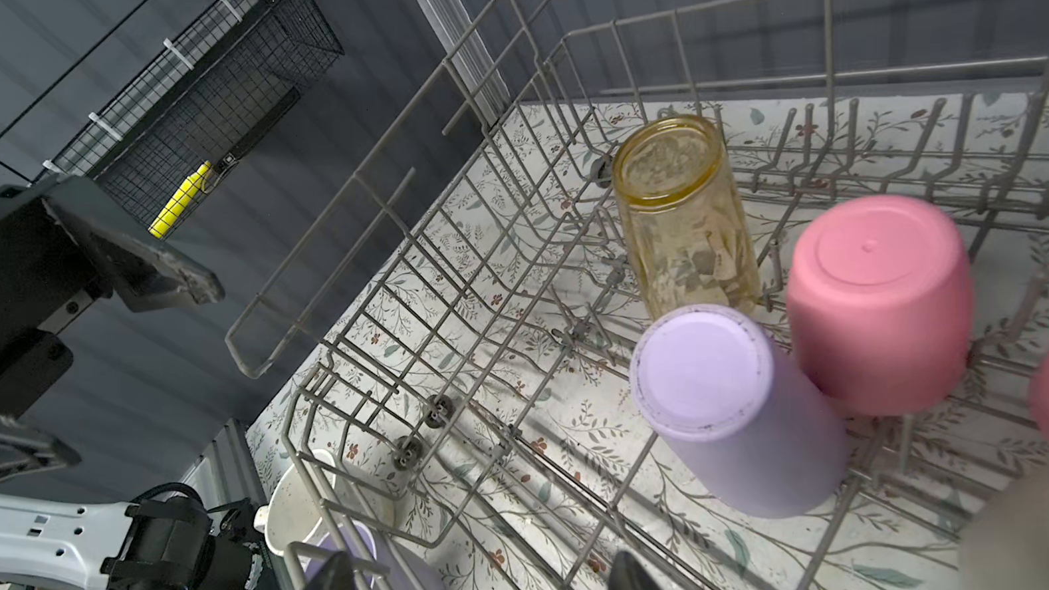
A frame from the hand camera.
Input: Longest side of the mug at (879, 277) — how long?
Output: 11 cm.
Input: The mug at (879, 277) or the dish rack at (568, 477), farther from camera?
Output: The dish rack.
